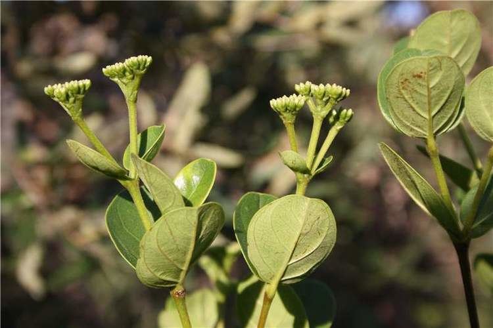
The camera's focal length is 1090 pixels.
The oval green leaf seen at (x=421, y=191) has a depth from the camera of 52.8 cm.
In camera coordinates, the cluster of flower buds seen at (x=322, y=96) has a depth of 50.7 cm.
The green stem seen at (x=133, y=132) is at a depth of 49.1 cm.
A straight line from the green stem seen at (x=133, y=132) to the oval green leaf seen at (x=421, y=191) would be 14.3 cm long.
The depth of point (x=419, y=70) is 51.3 cm.
